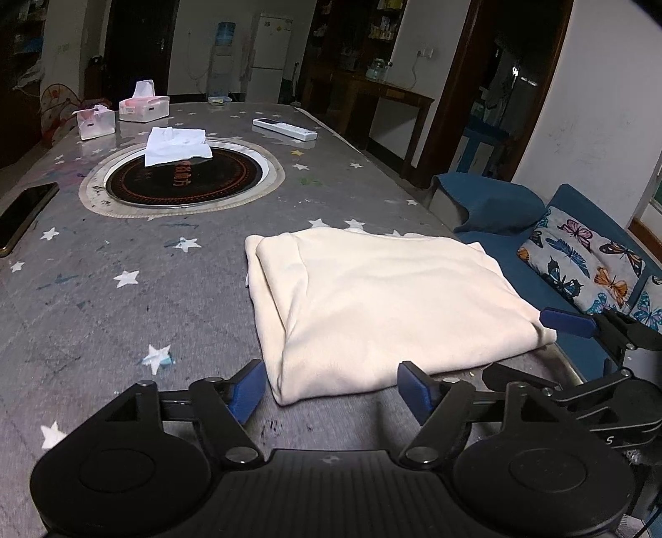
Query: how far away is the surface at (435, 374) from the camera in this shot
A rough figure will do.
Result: 21 centimetres
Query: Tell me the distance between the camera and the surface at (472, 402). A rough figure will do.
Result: 8 centimetres
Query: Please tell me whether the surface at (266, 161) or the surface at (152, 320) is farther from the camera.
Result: The surface at (266, 161)
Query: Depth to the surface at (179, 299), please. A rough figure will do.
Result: 22 centimetres
